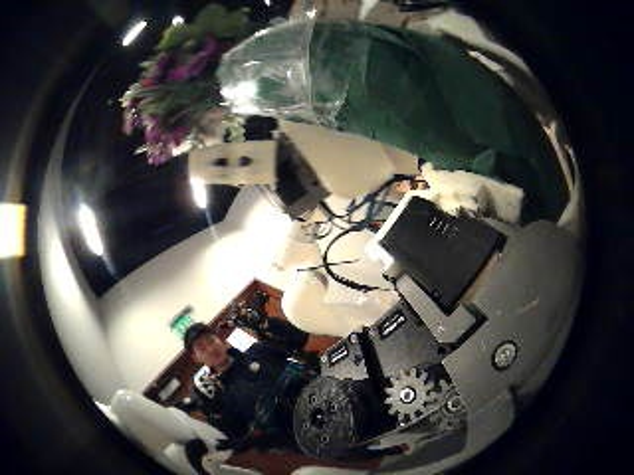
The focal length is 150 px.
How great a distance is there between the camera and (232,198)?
311.2 centimetres

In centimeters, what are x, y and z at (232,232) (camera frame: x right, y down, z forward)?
(-151.8, -2.1, 263.2)

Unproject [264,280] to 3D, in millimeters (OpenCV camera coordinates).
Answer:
(-668, 638, 1958)

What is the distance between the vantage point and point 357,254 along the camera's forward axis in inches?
84.75

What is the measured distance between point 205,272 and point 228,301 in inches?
24.81

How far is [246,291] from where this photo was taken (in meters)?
1.800

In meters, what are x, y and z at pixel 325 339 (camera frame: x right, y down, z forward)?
(0.153, 1.273, 1.568)

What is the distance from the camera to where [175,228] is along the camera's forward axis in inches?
78.35

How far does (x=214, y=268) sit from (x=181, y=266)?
580 mm

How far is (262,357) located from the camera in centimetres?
61.8

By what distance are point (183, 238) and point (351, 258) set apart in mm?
2945

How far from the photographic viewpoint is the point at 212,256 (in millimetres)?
2071

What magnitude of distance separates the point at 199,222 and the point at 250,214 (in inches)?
41.27

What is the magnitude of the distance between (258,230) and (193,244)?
1.224 m

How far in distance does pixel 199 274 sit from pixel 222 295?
1.788 ft

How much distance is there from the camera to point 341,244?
222.4cm

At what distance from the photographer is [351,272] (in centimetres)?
202.2

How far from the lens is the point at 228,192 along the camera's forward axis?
2940mm
